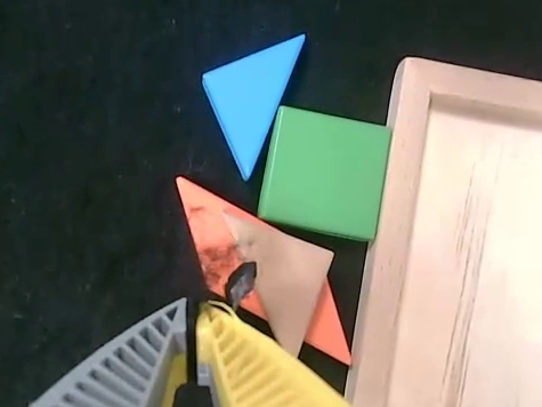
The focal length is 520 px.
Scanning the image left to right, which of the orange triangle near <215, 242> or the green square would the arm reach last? the green square
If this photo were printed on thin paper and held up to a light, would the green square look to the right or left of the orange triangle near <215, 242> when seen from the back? left
